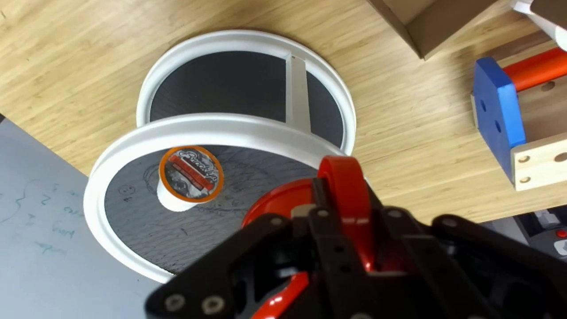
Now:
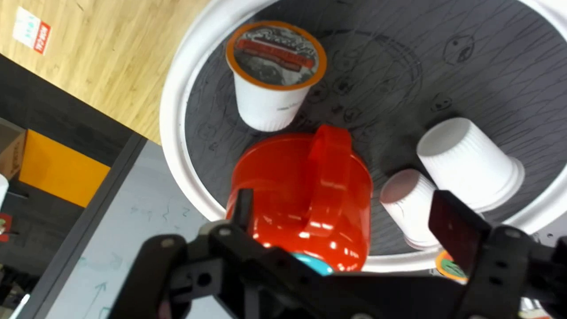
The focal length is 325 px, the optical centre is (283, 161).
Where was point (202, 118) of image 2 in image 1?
[126, 181]
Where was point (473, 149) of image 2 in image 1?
hidden
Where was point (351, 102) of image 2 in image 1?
[239, 196]
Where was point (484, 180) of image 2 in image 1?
hidden
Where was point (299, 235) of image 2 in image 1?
hidden
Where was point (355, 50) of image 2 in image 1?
[248, 173]
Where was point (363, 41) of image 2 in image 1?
[254, 171]
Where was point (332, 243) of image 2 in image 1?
hidden
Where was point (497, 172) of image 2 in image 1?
hidden
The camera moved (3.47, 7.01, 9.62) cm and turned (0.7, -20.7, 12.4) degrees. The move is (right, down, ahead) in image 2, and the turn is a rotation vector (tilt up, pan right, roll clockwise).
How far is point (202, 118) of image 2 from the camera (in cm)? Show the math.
In image 1: (126, 181)
Lens distortion: small
With the camera's turn undone = (126, 181) rotated by (-0.7, 20.7, -12.4) degrees = (261, 201)
Disparity in y = 201 − 118 = 83 px
Pixels from centre = 201 − 161 = 40 px
Depth = (focal length × move down − pixels from centre × move ahead) / disparity = (325 × 7.01 − 40 × 9.62) / 83 = (2278.25 − 384.8) / 83 = 1893.45 / 83 = 22.8 cm
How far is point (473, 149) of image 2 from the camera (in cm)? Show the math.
In image 1: hidden, so can't triangulate
Estimated depth ≈ 18.3 cm
